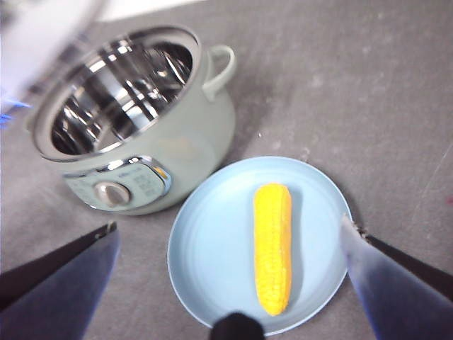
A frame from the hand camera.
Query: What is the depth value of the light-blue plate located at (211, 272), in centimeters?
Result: 34.8 centimeters.
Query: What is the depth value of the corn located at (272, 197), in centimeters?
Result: 33.5 centimeters.
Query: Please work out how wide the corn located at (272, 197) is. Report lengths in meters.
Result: 0.035 meters.
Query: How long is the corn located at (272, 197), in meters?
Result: 0.131 meters.
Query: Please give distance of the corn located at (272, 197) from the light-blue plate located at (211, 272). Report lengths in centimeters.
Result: 10.6 centimeters.
